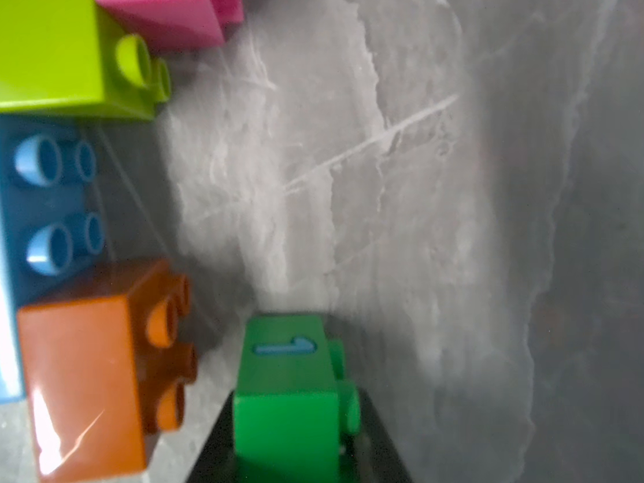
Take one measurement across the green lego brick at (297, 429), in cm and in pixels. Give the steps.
Actual size ≈ 2.4 cm
Edges: (234, 429), (358, 429)
Apparent size = 358 - 234 = 124 px
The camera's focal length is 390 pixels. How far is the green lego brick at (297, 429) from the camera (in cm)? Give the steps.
Depth = focal length * actual size / apparent size = 390 * 2.4 / 124 = 7.5 cm
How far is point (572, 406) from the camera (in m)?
0.112
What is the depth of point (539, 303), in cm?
10.9
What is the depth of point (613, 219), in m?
0.110
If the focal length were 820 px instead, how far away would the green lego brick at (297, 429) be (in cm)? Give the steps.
Depth = focal length * actual size / apparent size = 820 * 2.4 / 124 = 15.9 cm
